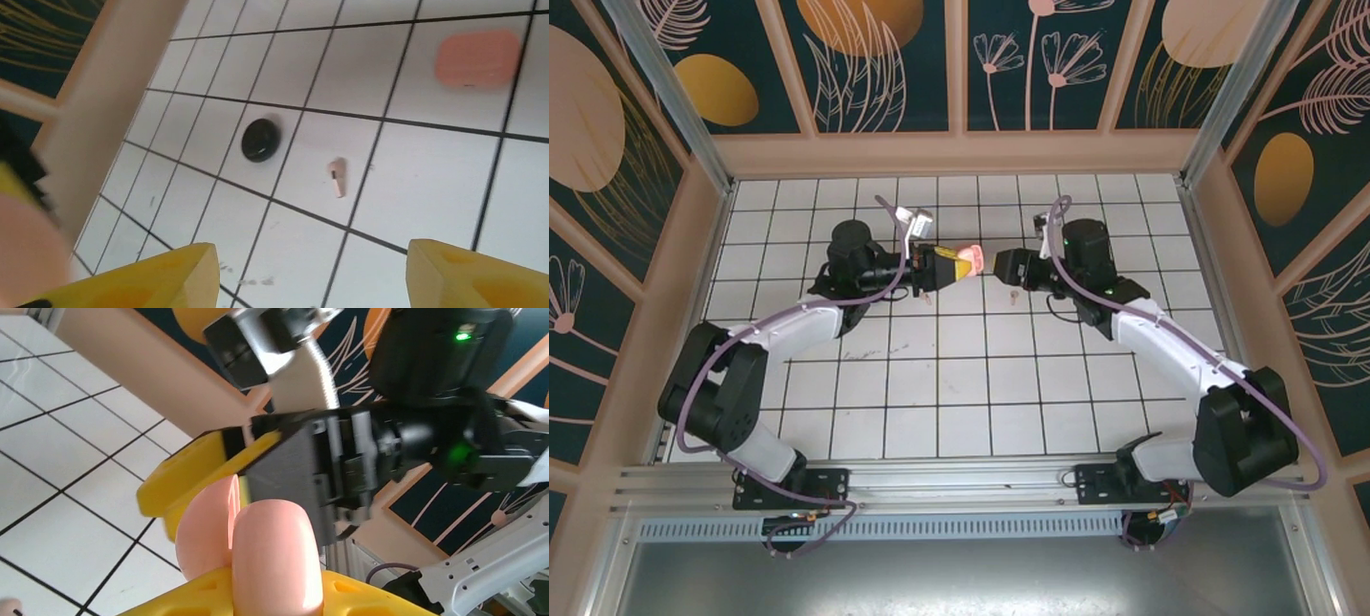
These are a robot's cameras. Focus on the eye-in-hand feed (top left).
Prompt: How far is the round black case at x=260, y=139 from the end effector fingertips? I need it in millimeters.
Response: 317 mm.

